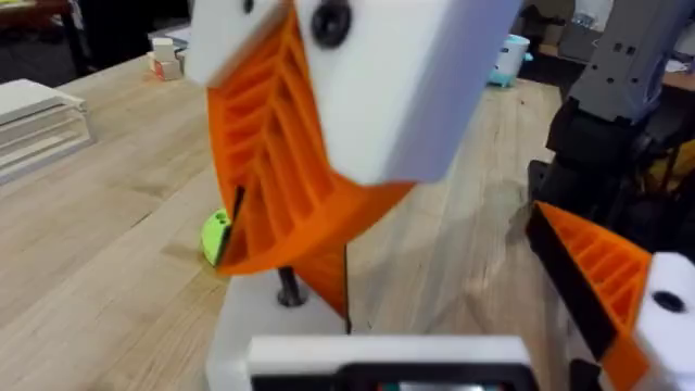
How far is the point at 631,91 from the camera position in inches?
14.36

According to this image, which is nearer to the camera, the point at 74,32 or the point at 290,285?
the point at 290,285

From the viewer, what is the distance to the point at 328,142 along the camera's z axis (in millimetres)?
95

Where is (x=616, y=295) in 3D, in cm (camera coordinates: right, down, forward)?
(10.0, 3.5, 14.5)

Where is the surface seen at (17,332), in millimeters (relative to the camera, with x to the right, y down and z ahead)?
(-237, 97, 287)

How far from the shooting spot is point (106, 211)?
396 millimetres

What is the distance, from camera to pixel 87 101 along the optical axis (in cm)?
57.2

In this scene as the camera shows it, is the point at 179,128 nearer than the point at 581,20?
Yes

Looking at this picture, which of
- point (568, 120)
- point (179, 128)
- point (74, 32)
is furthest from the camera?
point (74, 32)

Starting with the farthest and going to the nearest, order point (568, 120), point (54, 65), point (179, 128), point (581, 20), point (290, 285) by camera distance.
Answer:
point (54, 65)
point (581, 20)
point (179, 128)
point (568, 120)
point (290, 285)

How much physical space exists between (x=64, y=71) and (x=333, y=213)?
321.4 centimetres

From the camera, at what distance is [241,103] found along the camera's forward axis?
13.9cm

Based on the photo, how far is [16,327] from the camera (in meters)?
0.290

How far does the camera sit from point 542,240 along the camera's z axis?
0.184 metres

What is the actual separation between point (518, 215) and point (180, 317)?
38.0 centimetres

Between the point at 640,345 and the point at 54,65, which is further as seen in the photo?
the point at 54,65

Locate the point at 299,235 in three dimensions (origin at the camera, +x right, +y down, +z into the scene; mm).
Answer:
(-13, 10, 110)

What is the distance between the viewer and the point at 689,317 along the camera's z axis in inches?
6.41

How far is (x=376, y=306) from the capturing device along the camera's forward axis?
34.1 centimetres

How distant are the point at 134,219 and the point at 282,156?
1.096ft

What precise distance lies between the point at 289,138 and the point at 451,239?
34.0 cm

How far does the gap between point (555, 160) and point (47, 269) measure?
51.4cm

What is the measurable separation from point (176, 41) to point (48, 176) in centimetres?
38.7
